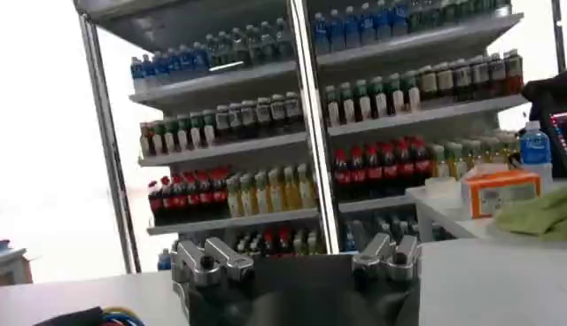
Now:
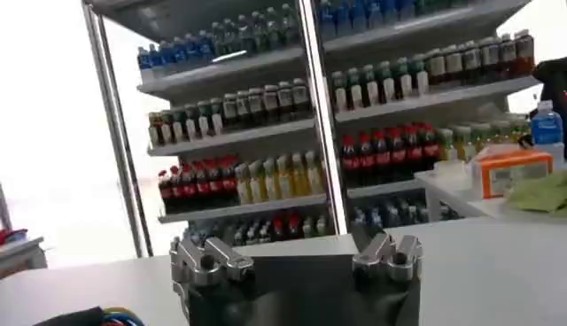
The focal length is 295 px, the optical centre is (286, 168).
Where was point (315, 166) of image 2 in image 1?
[307, 180]
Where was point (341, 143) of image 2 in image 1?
[333, 156]
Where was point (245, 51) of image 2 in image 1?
[239, 63]
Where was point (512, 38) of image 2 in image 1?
[501, 57]
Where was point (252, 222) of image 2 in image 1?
[242, 235]
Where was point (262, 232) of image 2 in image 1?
[253, 246]
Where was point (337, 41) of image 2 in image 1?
[330, 55]
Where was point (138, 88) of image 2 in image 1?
[131, 97]
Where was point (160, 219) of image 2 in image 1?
[149, 230]
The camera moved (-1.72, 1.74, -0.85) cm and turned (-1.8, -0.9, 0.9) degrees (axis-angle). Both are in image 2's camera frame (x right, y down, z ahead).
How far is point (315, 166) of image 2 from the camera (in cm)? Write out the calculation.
In image 1: (307, 180)
Lens distortion: small
Corrected for the turn = (307, 180) rotated by (1.8, 0.9, -0.9) degrees = (312, 170)
Disparity in y = 170 − 166 = 4 px, too small to triangulate
Depth by eye ≈ 139.4 cm
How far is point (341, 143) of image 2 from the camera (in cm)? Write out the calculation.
In image 1: (333, 156)
Lens distortion: small
Corrected for the turn = (333, 156) rotated by (1.8, 0.9, -0.9) degrees = (338, 146)
Disparity in x = 338 − 341 = -3 px, too small to triangulate
Depth by eye ≈ 135.6 cm
